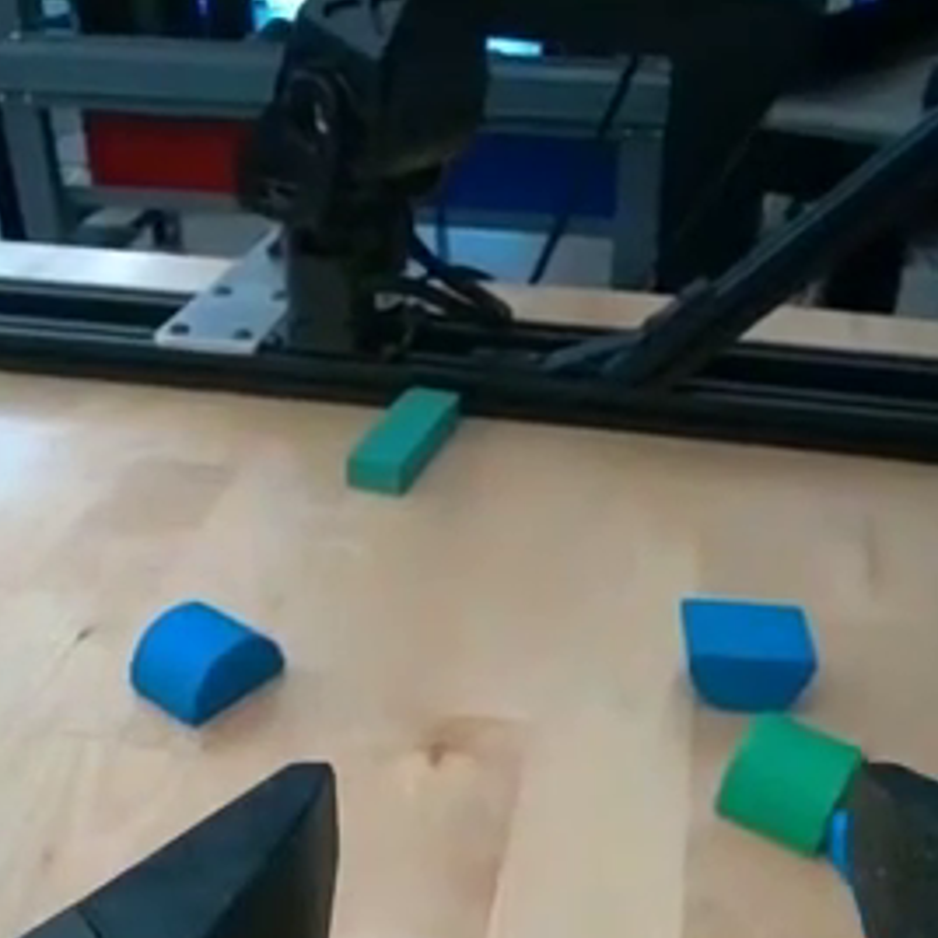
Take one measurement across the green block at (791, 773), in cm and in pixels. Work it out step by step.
Physical span ~ 3.2 cm
Opposite edges: (765, 834), (812, 728)
Apparent span = sqrt((812 - 765)**2 + (834 - 728)**2) = 116 px
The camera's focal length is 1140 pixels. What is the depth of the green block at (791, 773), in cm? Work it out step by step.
Distance = focal length * physical span / apparent span = 1140 * 3.2 / 116 = 31.4 cm
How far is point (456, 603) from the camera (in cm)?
39.5
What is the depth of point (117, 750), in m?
0.330
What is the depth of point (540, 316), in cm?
59.5
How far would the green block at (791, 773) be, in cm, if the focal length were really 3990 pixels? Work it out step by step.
Distance = focal length * physical span / apparent span = 3990 * 3.2 / 116 = 110.1 cm
